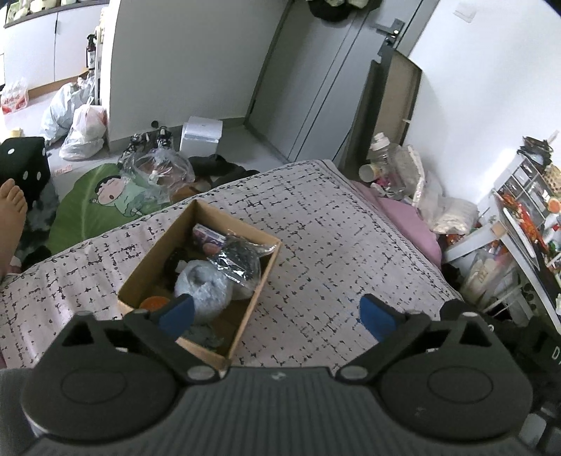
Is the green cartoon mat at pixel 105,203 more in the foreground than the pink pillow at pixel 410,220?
no
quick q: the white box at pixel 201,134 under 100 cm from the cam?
no
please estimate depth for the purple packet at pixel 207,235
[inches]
roughly 15.8 in
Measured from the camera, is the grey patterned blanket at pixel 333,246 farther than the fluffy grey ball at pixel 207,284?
yes
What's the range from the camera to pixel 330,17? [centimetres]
roughly 89.9 cm
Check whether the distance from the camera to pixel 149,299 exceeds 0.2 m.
yes
